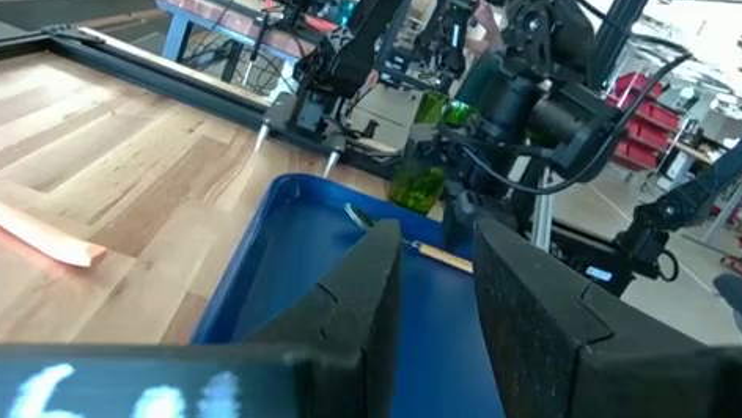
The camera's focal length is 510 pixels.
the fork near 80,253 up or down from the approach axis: Down
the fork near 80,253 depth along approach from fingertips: 0.207 m
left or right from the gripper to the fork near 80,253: Left
